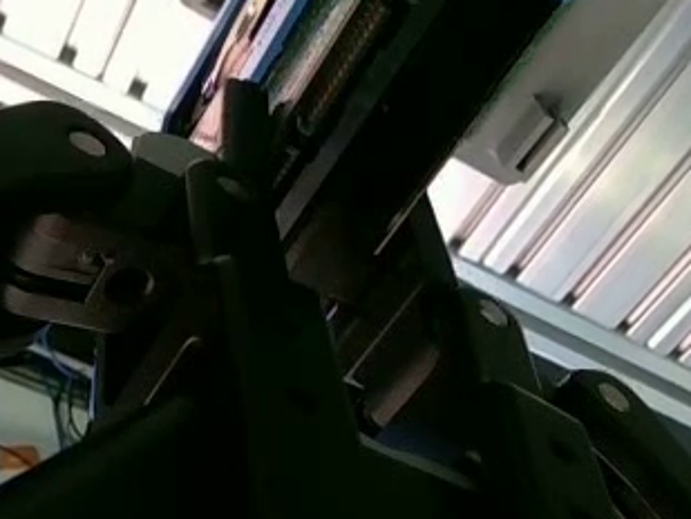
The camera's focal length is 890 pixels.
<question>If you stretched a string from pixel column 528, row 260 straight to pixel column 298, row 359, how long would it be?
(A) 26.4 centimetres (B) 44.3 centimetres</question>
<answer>B</answer>
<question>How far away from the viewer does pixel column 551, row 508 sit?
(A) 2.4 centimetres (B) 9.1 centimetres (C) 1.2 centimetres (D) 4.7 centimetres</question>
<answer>B</answer>
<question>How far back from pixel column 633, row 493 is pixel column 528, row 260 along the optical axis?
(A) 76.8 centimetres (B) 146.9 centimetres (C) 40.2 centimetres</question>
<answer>C</answer>
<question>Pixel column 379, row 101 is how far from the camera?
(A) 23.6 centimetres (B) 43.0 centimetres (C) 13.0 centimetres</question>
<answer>C</answer>
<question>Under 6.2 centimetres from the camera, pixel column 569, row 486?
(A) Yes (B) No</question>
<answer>B</answer>
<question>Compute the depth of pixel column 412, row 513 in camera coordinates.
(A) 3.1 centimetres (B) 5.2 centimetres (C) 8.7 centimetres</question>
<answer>C</answer>
